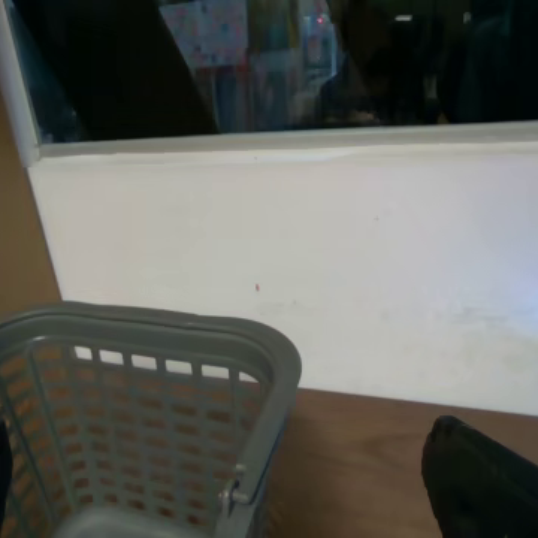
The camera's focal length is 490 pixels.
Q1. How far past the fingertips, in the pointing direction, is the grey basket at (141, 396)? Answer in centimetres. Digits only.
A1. 27.8

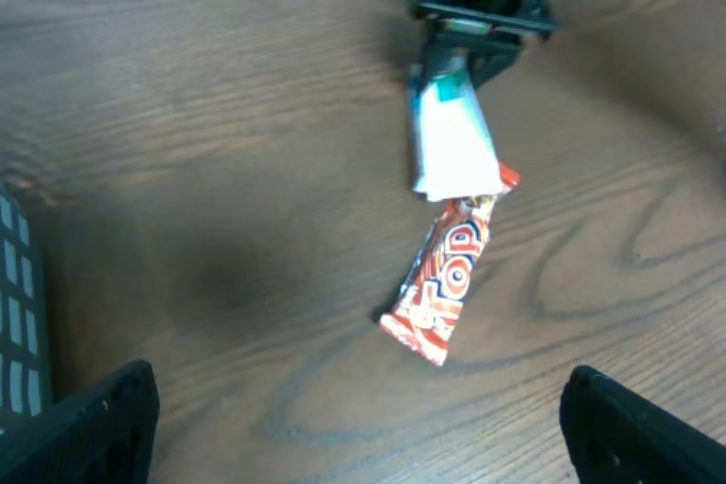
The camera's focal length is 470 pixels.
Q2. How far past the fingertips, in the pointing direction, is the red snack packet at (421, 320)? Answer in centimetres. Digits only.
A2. 20.5

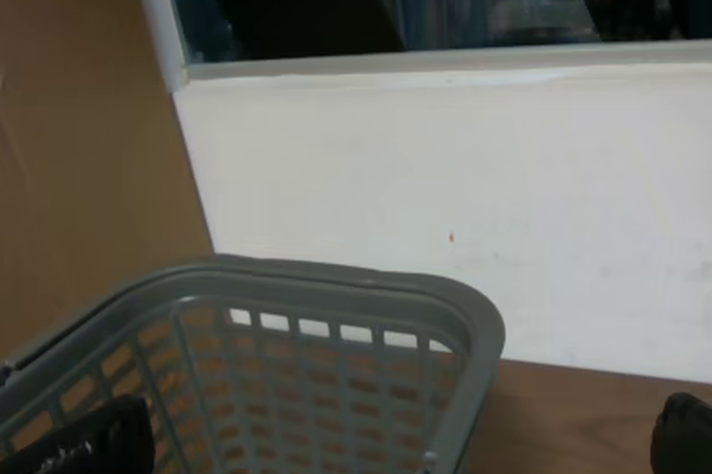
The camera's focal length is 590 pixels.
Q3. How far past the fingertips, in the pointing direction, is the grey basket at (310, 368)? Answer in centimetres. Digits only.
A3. 27.7

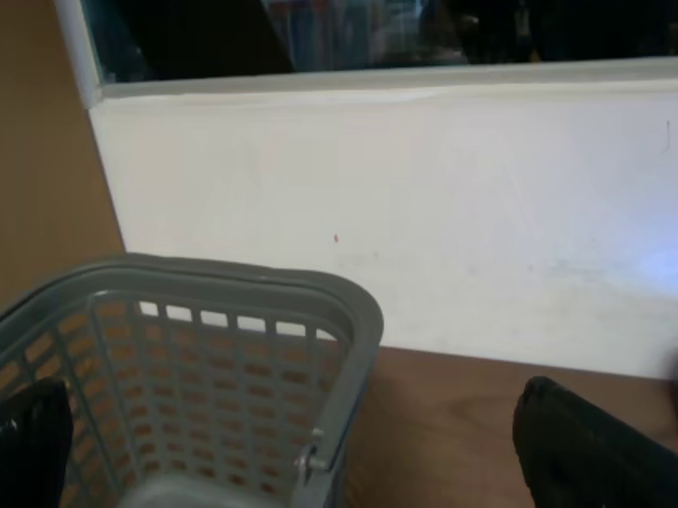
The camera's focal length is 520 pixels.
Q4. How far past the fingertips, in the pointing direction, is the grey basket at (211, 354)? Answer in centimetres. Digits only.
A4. 27.7

